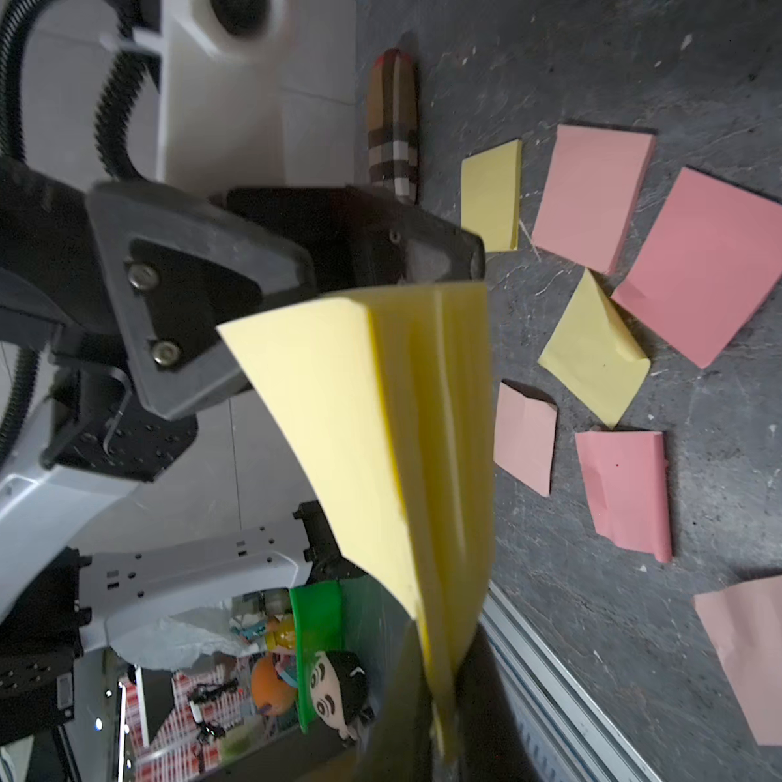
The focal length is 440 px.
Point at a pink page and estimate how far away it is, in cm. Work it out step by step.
Location: (726, 240)
Edges: (655, 222), (765, 298)
Size in the image = sqrt((765 - 655)**2 + (298 - 222)**2) = 134 px
Actual size ~ 7.3 cm
Depth = focal length * actual size / size in the image = 440 * 7.3 / 134 = 24.0 cm
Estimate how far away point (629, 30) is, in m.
0.262
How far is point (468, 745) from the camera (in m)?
0.063
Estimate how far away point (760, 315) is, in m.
0.222
